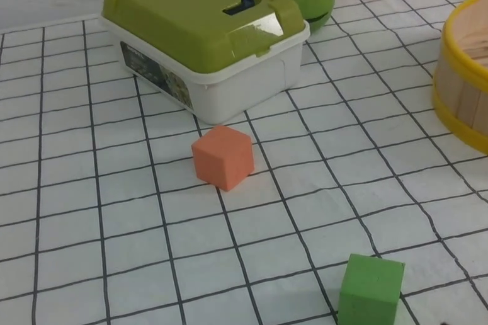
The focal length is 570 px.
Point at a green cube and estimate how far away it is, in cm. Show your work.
Pixel: (374, 274)
Opposite edges: (340, 289), (398, 300)
Apparent size = √((398 - 340)² + (300 - 289)²) = 59 px
True size ≈ 3.4 cm
Depth = focal length · true size / apparent size = 570 · 3.4 / 59 = 32.8 cm
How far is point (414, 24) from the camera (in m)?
0.653
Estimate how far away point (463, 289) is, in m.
0.377
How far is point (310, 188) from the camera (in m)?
0.462
